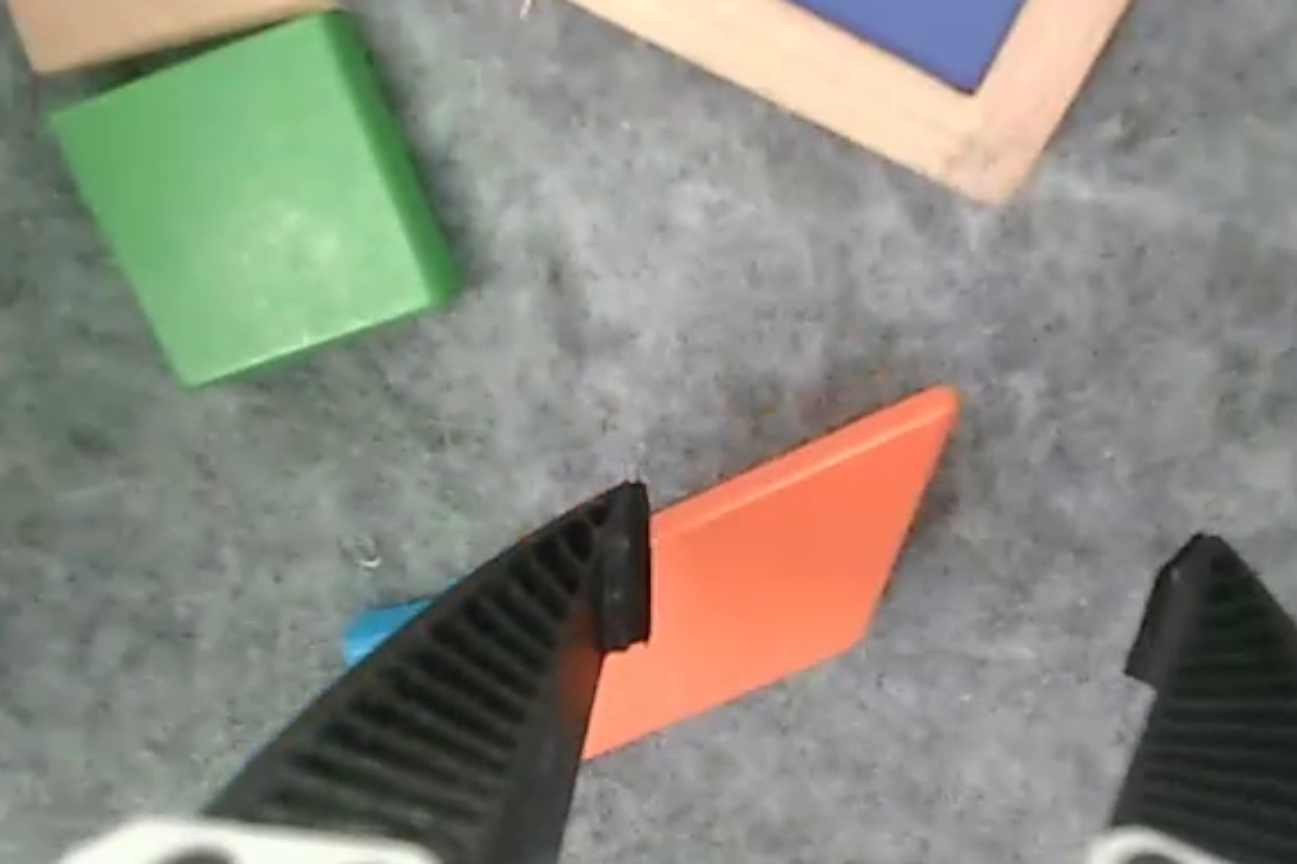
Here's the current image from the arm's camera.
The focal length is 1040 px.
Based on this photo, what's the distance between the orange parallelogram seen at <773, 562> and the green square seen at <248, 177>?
3.2 in
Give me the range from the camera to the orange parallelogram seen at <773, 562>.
5.4 in
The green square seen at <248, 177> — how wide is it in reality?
1.4 in
